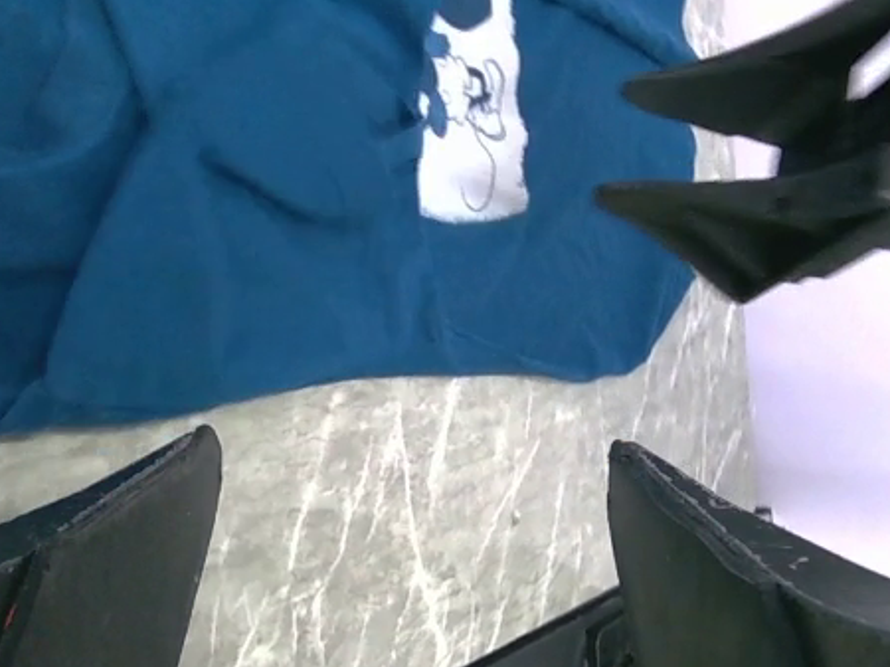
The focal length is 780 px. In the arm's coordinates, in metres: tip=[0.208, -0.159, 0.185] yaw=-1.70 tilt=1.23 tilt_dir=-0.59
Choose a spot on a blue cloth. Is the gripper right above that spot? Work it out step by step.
Blue cloth: at (218, 143)
Going straight down, the gripper lands at: (25, 450)
Offset right in the picture ≈ 0.061 m
Offset up in the picture ≈ 0.125 m
Picture right, in the arm's axes = (cos(yaw), sin(yaw)) = (cos(-1.70), sin(-1.70)) = (-0.129, -0.992)
Picture up, in the arm's axes = (-sin(yaw), cos(yaw)) = (0.992, -0.129)
Move = offset right × picture right + offset up × picture up = 0.061 × (-0.129, -0.992) + 0.125 × (0.992, -0.129) = (0.116, -0.077) m
Goal = tip + move = (0.208, -0.159) + (0.116, -0.077) = (0.324, -0.236) m
Length of the move = √(0.116² + (-0.077)²) = 0.139 m
Lined up (within 0.02 m)? 0.139 ≥ 0.02, so no
